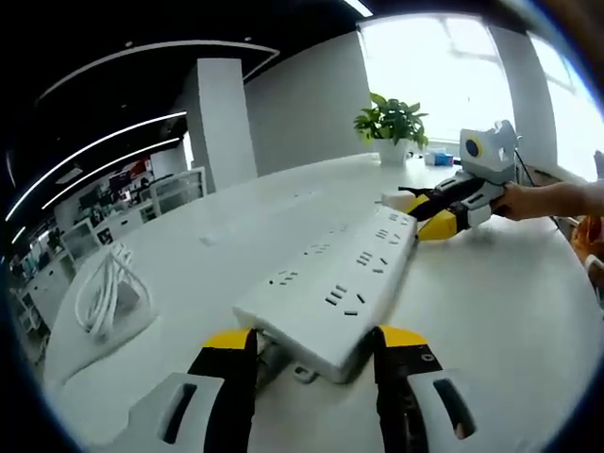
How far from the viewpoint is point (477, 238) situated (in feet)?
0.638

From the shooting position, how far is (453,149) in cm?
153.6

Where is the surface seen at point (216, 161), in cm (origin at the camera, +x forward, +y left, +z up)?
(233.0, 126.4, 101.8)

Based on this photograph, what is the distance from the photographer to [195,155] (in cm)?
240.1

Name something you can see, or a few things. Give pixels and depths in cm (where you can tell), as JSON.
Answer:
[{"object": "long white plastic power strip", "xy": [336, 288], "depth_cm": 12.1}, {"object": "white desk", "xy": [491, 311]}]

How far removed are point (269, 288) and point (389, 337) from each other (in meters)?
0.080

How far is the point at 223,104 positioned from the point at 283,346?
301.4 cm

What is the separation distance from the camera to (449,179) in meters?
0.232

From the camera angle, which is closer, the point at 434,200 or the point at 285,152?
the point at 434,200

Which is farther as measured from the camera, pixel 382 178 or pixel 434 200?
pixel 382 178

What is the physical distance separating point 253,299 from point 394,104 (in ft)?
3.283

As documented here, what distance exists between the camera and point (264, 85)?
253.4 centimetres

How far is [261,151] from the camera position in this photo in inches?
126.41

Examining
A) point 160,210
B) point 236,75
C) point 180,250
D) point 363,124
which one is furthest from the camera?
point 236,75

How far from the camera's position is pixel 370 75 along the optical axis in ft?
5.636

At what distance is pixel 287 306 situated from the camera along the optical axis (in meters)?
0.110

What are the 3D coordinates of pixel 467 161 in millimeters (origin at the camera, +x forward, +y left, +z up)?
(203, -223, 108)

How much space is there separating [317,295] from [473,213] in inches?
7.67
